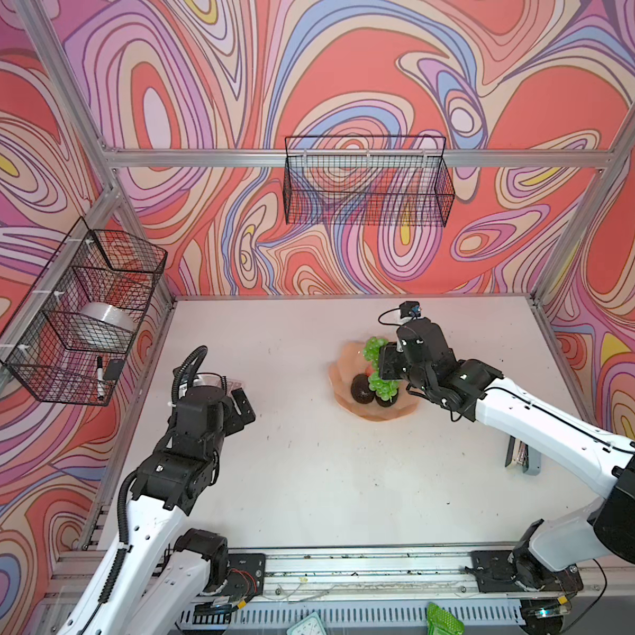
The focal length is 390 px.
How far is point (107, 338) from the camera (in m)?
0.74
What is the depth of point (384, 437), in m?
0.93
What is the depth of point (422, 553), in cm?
78.4
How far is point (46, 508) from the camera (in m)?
0.74
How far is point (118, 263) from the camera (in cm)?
100.5
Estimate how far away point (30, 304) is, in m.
0.69
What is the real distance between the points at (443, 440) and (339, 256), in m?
0.60
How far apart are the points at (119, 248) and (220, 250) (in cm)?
26.5
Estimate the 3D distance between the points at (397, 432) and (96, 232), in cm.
81.2
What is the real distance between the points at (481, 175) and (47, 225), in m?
0.98
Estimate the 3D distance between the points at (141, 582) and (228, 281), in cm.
90.5
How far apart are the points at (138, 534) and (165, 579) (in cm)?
17.6
